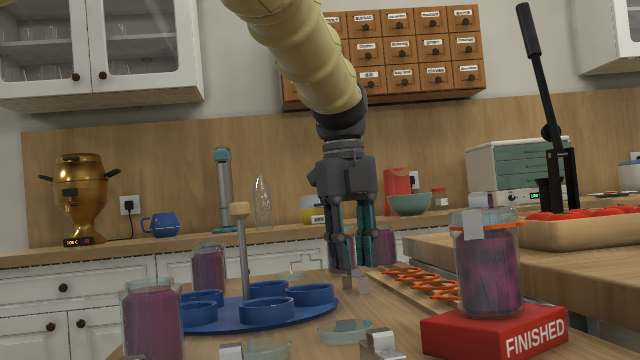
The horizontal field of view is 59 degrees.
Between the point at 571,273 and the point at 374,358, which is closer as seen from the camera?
the point at 374,358

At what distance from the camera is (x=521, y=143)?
2.306m

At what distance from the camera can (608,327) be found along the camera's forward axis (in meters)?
0.540

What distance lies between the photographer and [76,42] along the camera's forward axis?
219.5 centimetres

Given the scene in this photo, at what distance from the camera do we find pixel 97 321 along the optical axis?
6.468 feet

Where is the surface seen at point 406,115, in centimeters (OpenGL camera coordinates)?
(40.6, 30.3, -264.7)

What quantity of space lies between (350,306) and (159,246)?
139.5 cm

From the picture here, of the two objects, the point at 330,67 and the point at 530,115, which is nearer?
the point at 330,67

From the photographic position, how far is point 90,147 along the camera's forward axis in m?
2.489

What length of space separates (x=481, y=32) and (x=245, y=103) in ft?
3.886

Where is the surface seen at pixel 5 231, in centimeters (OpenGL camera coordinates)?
(-136.5, -22.4, -244.6)

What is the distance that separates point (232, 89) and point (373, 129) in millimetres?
676

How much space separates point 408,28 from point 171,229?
133.2 cm

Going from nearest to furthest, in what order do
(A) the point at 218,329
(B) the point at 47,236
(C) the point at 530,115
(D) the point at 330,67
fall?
(A) the point at 218,329
(D) the point at 330,67
(B) the point at 47,236
(C) the point at 530,115

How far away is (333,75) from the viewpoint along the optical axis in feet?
2.309

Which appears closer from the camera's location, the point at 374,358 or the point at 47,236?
the point at 374,358

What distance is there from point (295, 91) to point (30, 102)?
106.9 cm

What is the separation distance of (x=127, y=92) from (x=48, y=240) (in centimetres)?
76.9

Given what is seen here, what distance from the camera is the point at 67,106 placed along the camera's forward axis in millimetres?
2400

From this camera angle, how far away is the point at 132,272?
6.535ft

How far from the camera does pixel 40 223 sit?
2.452m

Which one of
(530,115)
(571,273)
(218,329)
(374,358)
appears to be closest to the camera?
(374,358)

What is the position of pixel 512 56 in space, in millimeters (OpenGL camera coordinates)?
(932, 598, -2729)
